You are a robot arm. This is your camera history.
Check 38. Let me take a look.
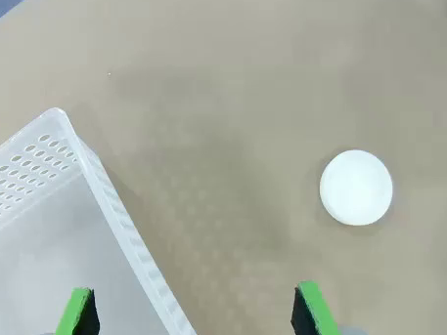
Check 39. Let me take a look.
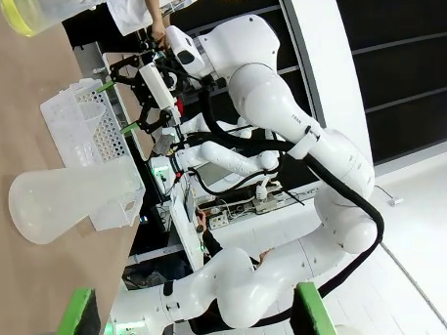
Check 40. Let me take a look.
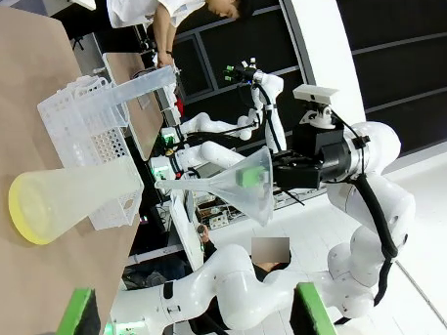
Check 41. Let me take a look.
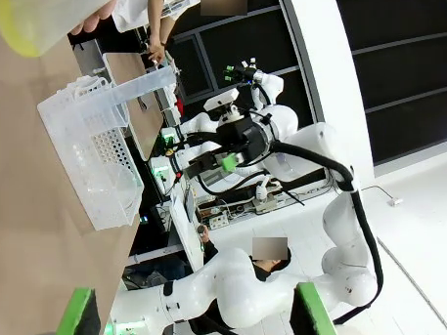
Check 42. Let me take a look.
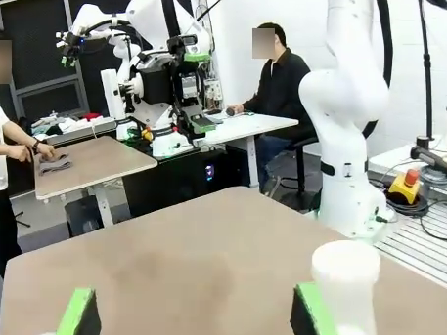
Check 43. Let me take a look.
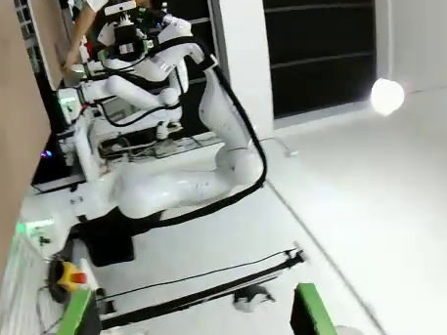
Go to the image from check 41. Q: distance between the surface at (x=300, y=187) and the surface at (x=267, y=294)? 180.0 inches
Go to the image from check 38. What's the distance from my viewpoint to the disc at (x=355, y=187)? 9.7 inches
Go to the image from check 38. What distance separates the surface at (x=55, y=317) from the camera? 9.3 inches
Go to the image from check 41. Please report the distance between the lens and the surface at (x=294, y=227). 178.0 inches
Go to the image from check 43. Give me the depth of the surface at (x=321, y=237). 135.4 inches
